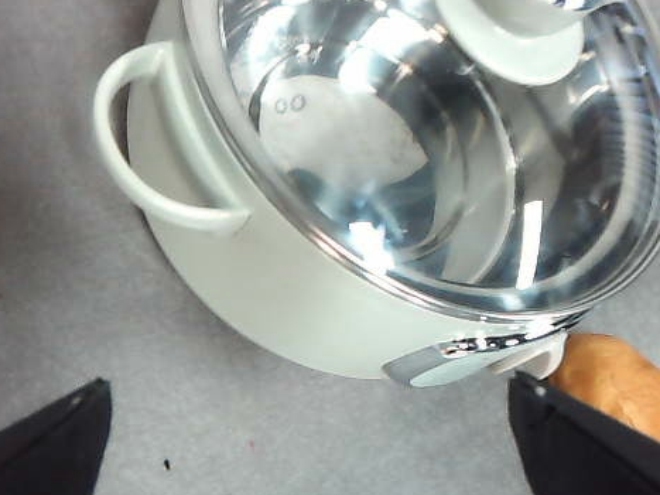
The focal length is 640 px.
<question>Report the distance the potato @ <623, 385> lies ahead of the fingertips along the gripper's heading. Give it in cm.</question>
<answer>19 centimeters</answer>
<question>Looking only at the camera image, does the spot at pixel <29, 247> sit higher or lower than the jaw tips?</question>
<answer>Higher</answer>
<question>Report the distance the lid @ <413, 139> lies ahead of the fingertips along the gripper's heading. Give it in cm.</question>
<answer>29 centimeters</answer>
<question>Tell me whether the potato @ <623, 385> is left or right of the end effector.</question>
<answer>Right</answer>
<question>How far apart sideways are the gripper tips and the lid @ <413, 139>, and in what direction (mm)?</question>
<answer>65 millimeters right</answer>
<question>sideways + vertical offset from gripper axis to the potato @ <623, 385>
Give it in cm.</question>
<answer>17 centimeters right / 11 centimeters down</answer>
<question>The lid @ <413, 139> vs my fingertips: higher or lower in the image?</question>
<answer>Higher</answer>
